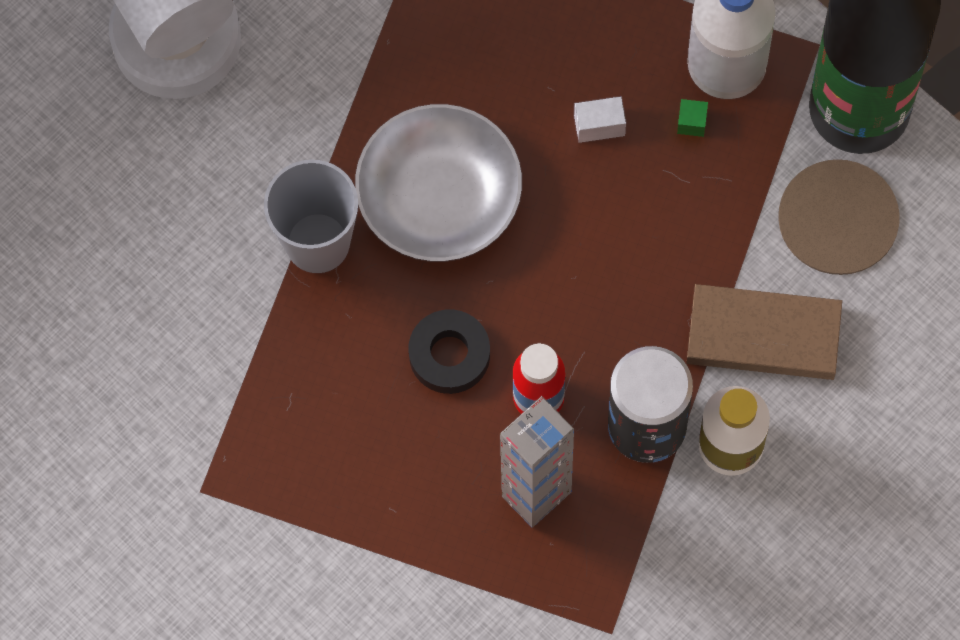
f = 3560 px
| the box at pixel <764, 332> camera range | 2.98m |
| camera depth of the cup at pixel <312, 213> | 3.03m |
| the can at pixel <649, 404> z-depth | 2.85m |
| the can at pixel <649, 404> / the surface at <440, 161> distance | 0.33m |
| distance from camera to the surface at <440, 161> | 3.05m |
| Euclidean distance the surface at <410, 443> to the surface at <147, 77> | 0.39m |
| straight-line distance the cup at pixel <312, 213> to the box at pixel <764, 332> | 0.40m |
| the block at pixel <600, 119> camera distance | 3.03m |
